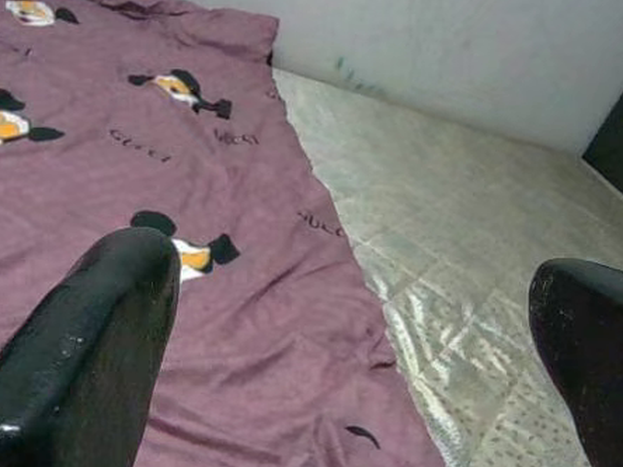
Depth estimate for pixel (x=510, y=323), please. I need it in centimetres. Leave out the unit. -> 82.5
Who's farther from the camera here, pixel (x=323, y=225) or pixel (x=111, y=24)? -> pixel (x=111, y=24)
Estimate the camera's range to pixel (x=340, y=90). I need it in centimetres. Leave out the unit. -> 145.2
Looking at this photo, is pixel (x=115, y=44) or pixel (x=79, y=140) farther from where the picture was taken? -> pixel (x=115, y=44)
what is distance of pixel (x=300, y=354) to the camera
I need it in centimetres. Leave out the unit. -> 58.2
